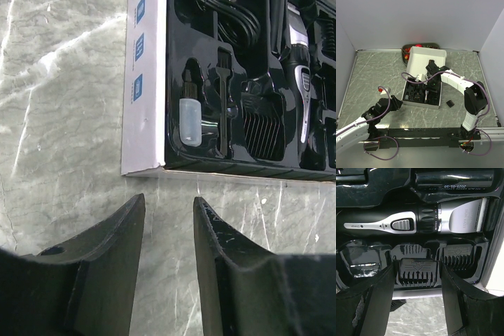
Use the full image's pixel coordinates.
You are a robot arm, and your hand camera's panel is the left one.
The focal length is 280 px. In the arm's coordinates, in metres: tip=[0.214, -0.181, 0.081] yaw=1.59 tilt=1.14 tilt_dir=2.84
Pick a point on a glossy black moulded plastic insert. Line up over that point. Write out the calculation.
Glossy black moulded plastic insert: at (237, 167)
Spot straight below the gripper: (119, 205)
Gap right in the picture ≈ 0.065 m
Gap up in the picture ≈ 0.027 m
Picture right, in the arm's axes = (cos(yaw), sin(yaw)) = (cos(1.59), sin(1.59)) = (-0.019, 1.000)
Picture up, in the arm's axes = (-sin(yaw), cos(yaw)) = (-1.000, -0.019)
Move = gap right × picture right + gap up × picture up = 0.065 × (-0.019, 1.000) + 0.027 × (-1.000, -0.019) = (-0.028, 0.064) m
Target = tip + move = (0.214, -0.181) + (-0.028, 0.064) = (0.186, -0.117) m
Length of the move = √((-0.028)² + 0.064²) = 0.070 m
Already lined up (within 0.02 m)? 0.070 ≥ 0.02, so no
